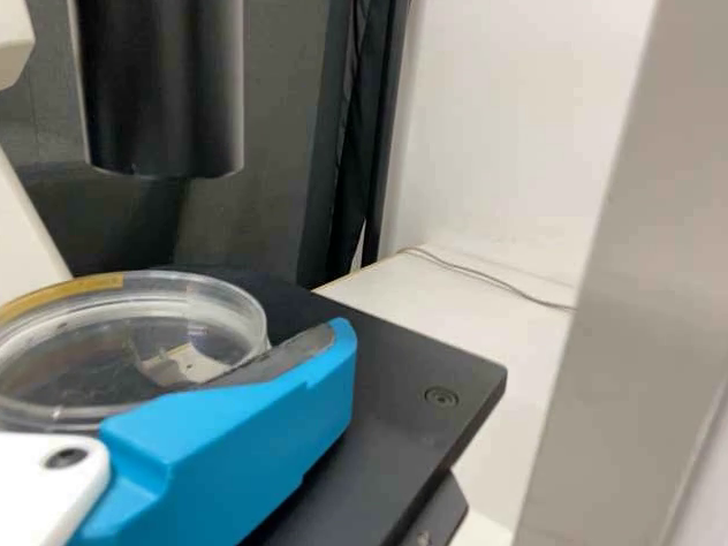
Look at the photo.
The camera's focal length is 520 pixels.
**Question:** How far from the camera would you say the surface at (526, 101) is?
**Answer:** 0.686 m

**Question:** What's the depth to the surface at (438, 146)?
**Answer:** 0.780 m

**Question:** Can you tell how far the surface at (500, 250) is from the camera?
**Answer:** 0.784 m

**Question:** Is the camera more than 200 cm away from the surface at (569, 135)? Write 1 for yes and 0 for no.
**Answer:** 0

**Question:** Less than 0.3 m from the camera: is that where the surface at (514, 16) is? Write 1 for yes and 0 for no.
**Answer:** 0

